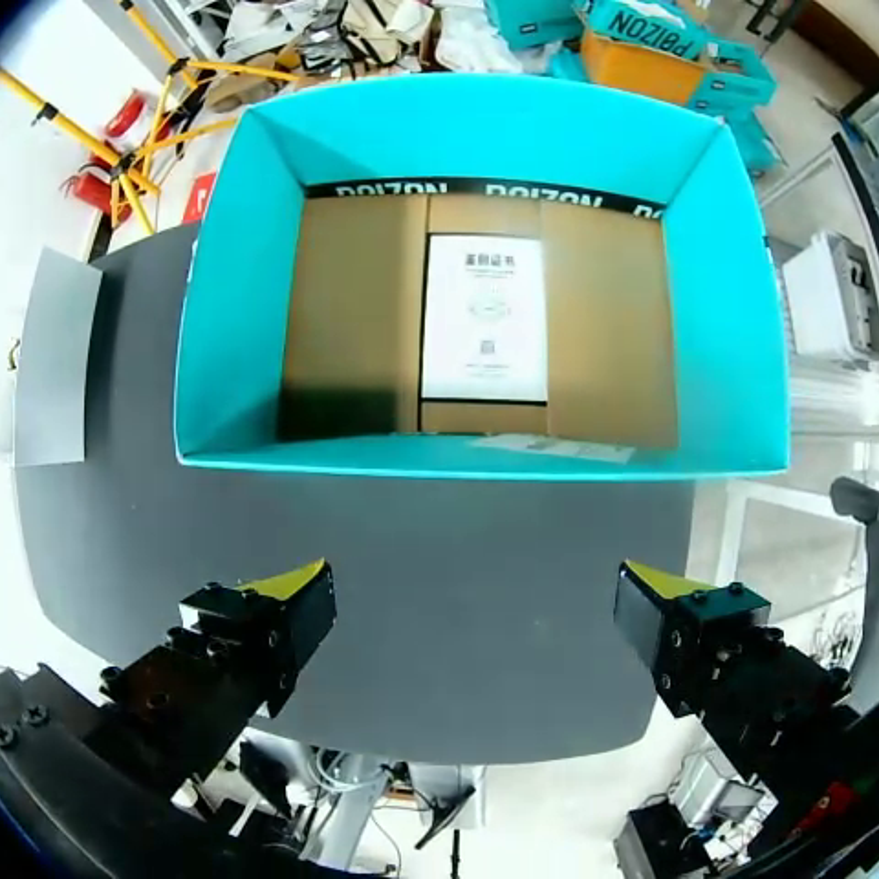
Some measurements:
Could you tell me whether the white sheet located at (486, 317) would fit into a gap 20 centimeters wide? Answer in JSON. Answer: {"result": true}
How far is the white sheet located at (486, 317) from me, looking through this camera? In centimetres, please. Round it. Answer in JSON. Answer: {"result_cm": 35}
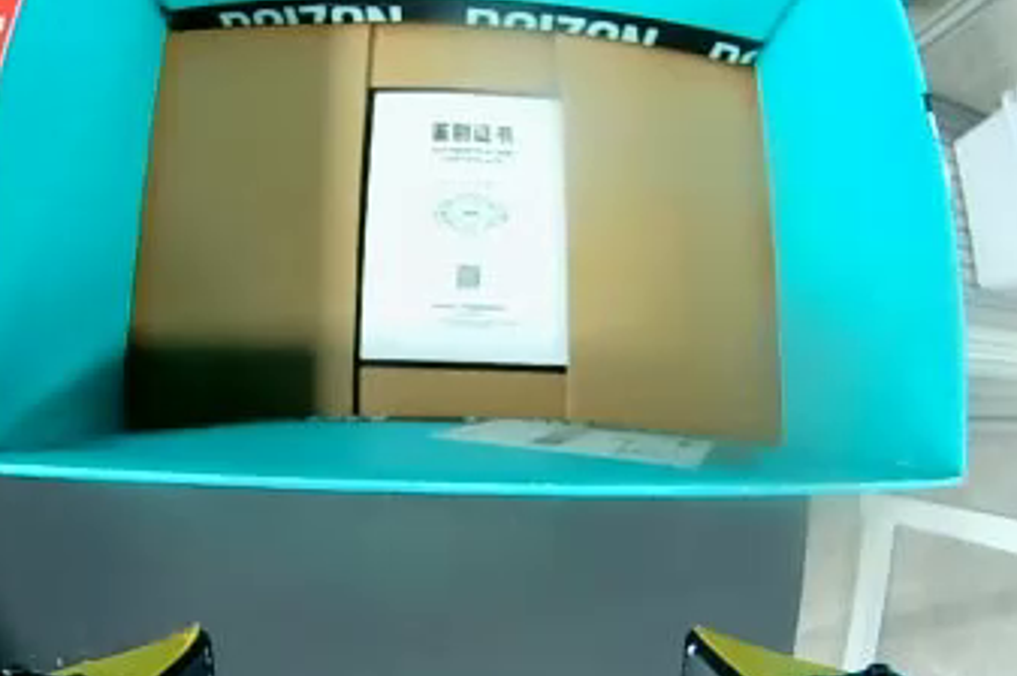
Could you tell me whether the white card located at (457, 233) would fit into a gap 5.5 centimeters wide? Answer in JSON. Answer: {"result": false}
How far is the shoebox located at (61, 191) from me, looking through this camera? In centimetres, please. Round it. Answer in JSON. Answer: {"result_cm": 25}
